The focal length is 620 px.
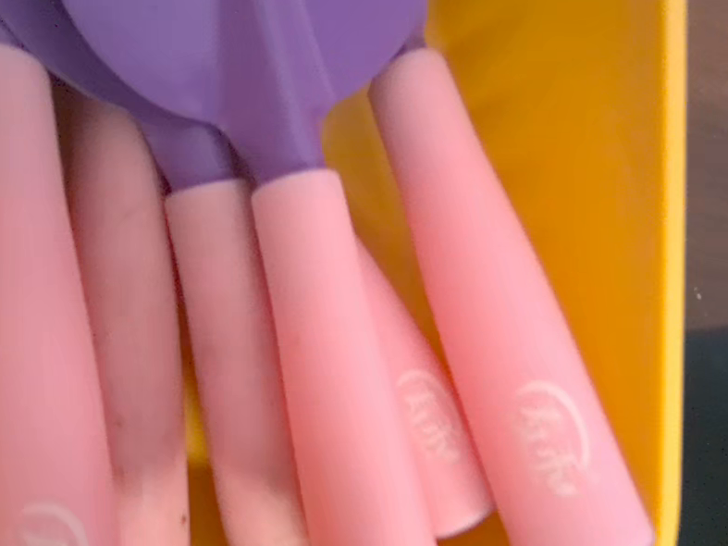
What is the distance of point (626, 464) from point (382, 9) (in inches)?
3.86

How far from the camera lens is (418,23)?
0.465 ft

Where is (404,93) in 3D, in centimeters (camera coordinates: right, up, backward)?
(0.8, 3.5, -14.1)

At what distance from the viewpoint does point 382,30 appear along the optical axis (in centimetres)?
13.4

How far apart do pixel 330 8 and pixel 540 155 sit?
58 millimetres

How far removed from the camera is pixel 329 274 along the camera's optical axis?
115mm

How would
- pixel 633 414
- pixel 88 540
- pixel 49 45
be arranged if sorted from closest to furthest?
pixel 88 540
pixel 49 45
pixel 633 414

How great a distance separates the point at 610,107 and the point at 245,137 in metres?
0.077

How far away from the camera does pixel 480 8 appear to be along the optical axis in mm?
165

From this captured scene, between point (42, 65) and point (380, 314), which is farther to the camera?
point (380, 314)

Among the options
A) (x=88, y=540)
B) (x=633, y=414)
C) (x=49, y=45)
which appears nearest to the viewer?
(x=88, y=540)

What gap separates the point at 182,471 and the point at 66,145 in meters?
0.067

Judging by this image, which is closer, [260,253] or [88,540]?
[88,540]

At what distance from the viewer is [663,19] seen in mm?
136

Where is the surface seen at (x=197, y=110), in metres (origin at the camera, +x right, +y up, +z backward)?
(-0.032, 0.028, -0.118)

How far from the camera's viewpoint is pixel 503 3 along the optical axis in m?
0.162

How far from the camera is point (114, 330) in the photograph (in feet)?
0.380

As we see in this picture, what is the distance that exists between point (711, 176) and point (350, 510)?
0.215 metres

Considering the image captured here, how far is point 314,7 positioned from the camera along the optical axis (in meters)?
0.125

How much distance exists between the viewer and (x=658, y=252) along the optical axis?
0.432ft

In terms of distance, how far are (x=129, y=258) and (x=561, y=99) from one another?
0.101m

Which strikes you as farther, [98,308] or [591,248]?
[591,248]

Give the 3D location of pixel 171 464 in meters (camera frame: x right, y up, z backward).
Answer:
(-0.038, -0.036, -0.116)
